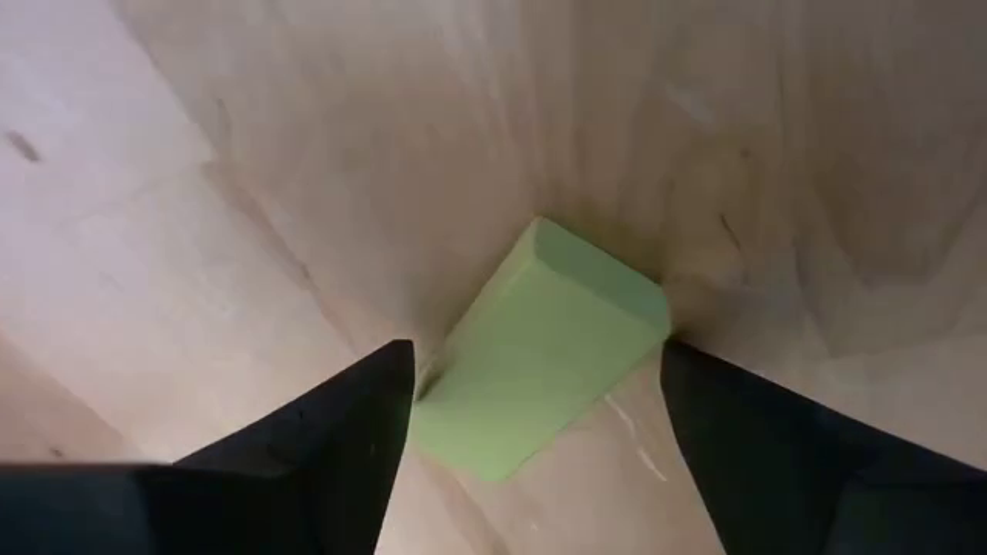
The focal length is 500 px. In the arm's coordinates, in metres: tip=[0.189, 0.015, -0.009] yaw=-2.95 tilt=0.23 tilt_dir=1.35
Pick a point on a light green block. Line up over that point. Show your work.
Light green block: at (542, 347)
Spot straight below the gripper: (543, 369)
Offset right in the picture: about 0.000 m
Offset up in the picture: about 0.013 m
Picture right, in the arm's axes = (cos(yaw), sin(yaw)) = (cos(-2.95), sin(-2.95)) = (-0.982, -0.190)
Picture up, in the arm's axes = (-sin(yaw), cos(yaw)) = (0.190, -0.982)
Move = offset right * picture right + offset up * picture up = 0.000 * (-0.982, -0.190) + 0.013 * (0.190, -0.982) = (0.002, -0.013) m
Target = tip + move = (0.189, 0.015) + (0.002, -0.013) = (0.191, 0.002) m
Length of the move = sqrt(0.002^2 + (-0.013)^2) = 0.013 m
Lined up to begin with (within 0.02 m)? 0.013 < 0.02, so yes
